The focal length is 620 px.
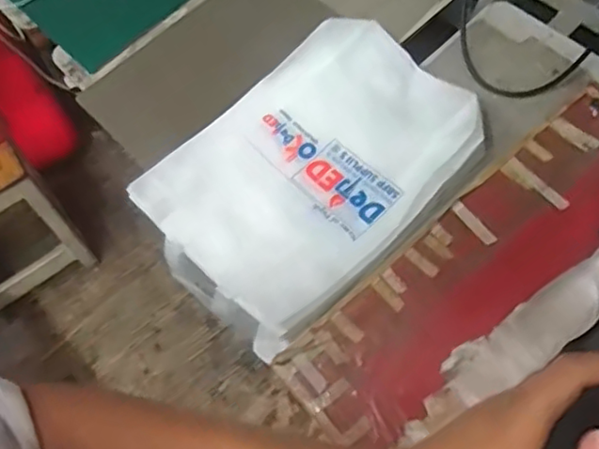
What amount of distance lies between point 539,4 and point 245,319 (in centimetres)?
94.4

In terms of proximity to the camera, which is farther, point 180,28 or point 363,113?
point 180,28

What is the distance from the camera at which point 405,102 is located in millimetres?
844

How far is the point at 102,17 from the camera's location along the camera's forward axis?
103.8 cm

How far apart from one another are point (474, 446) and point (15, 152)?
123.4cm

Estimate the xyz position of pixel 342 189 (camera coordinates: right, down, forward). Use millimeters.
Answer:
(57, -46, 811)

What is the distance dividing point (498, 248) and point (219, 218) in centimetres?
36.1

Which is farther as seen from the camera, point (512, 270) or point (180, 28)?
point (180, 28)

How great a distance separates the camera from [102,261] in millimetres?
1603

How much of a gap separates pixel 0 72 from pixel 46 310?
23.61 inches

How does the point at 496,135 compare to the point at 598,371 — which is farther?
the point at 496,135

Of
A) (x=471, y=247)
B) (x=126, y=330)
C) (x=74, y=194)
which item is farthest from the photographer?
(x=74, y=194)

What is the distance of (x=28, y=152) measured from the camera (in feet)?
5.53

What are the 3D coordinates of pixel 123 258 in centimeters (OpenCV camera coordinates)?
(-46.0, 9.0, 161.4)

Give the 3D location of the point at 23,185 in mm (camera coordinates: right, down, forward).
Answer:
(-589, -83, 1319)

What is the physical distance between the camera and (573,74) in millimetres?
854

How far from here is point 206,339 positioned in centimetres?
152.3

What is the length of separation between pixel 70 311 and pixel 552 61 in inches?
50.33

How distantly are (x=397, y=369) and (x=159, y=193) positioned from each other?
40.9 centimetres

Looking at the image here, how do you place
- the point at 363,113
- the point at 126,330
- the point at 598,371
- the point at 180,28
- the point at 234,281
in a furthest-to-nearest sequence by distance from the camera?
1. the point at 126,330
2. the point at 180,28
3. the point at 363,113
4. the point at 234,281
5. the point at 598,371

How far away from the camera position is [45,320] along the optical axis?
63.30 inches

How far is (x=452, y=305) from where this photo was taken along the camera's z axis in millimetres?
578

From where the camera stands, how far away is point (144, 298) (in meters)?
1.57
